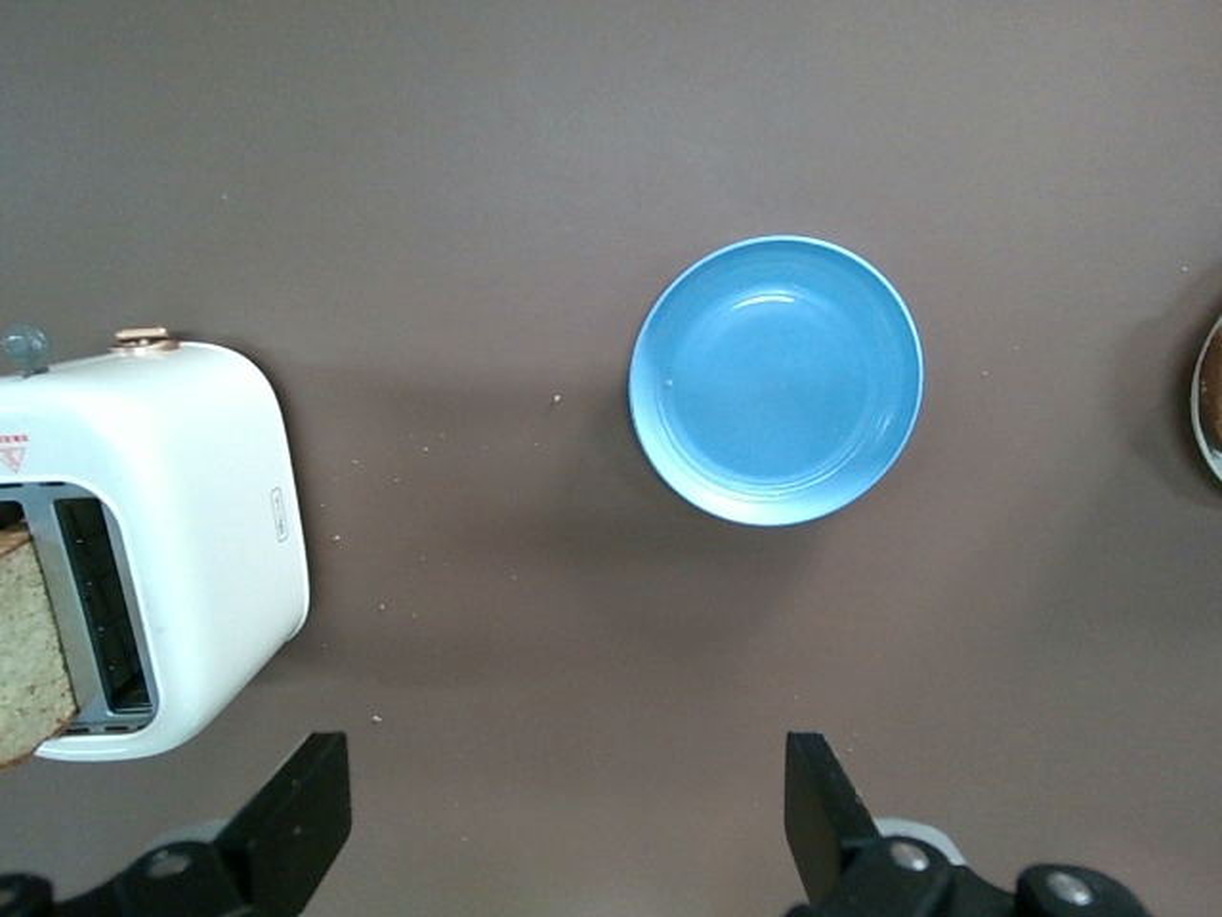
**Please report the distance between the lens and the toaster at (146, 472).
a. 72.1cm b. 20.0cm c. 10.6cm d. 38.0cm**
d

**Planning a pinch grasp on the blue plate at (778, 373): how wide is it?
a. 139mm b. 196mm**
b

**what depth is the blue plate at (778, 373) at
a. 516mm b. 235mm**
a

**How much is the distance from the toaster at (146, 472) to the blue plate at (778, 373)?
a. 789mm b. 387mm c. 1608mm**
b

